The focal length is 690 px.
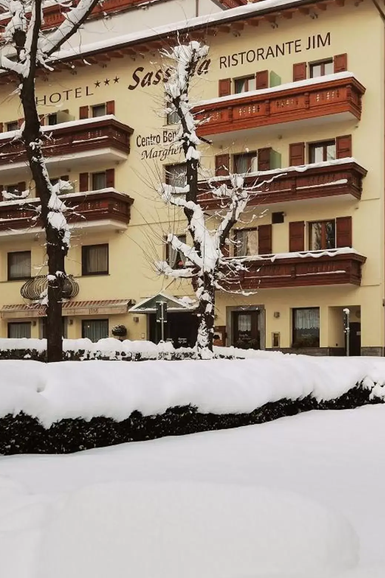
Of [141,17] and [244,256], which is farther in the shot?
[141,17]

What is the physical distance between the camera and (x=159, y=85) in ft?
105

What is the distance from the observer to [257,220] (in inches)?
1158

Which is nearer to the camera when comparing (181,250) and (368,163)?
(181,250)

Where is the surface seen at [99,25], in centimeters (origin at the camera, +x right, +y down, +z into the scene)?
(-482, -1372, 3565)

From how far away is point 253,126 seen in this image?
28.6 m

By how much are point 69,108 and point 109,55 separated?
12.3ft

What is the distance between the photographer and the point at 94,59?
33492 mm

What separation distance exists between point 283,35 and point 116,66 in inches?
341

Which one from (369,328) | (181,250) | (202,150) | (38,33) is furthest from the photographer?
(202,150)

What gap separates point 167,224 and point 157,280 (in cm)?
256

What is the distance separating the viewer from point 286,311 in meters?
28.2

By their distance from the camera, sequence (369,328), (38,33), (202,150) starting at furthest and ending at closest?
(202,150), (369,328), (38,33)

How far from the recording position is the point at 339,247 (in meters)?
27.6

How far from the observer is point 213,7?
33043 millimetres

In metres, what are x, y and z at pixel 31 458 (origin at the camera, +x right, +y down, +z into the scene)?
(-1.70, 1.78, 7.50)

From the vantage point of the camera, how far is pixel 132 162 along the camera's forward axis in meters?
32.7

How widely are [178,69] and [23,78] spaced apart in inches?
252

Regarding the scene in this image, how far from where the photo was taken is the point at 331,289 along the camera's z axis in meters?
27.3

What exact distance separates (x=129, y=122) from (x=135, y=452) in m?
27.1

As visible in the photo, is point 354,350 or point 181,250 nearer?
point 181,250

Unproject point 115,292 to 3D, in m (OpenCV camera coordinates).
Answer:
(-3.53, 0.13, 32.25)

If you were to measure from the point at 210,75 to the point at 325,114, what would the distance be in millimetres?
6799
